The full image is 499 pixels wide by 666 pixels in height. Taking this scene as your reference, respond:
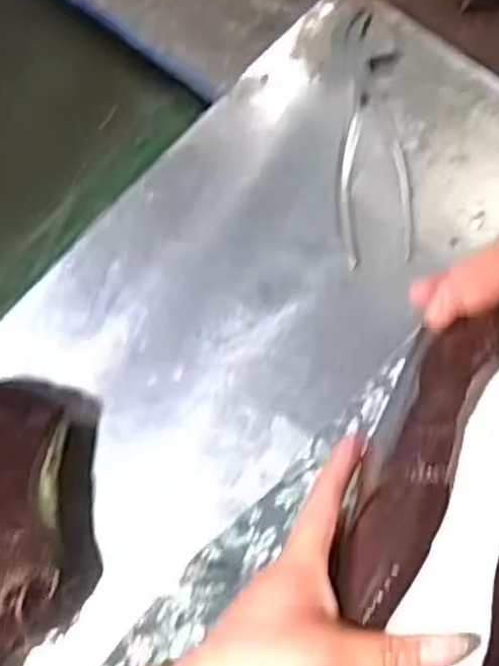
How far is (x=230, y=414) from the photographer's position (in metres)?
0.521

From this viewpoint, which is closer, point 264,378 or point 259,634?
point 259,634

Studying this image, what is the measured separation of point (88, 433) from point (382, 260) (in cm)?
22.5

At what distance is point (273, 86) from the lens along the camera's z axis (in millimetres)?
586

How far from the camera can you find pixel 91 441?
0.522m

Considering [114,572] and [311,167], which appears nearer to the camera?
[114,572]

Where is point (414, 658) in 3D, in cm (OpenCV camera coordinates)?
(7.2, 14.2, 32.8)

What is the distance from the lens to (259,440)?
20.08 inches

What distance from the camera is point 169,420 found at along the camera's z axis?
527mm

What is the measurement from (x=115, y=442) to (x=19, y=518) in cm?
8.4

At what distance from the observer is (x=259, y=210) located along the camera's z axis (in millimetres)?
559

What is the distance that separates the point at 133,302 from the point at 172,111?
0.159 metres

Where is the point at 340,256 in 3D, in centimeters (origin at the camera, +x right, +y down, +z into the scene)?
(6.2, -5.1, 54.2)

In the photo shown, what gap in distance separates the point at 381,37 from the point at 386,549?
15.52 inches

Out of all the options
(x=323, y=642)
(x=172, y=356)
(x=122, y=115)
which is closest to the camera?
(x=323, y=642)

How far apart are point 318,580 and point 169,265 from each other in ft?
0.907

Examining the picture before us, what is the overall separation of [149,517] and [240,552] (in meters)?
0.081

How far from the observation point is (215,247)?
0.559 meters

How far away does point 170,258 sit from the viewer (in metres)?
0.563

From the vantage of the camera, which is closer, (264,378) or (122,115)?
(264,378)

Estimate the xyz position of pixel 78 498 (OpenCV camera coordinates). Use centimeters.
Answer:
(-10.6, 10.4, 49.9)

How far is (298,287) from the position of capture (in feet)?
1.779

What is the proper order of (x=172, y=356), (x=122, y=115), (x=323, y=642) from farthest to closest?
(x=122, y=115) → (x=172, y=356) → (x=323, y=642)
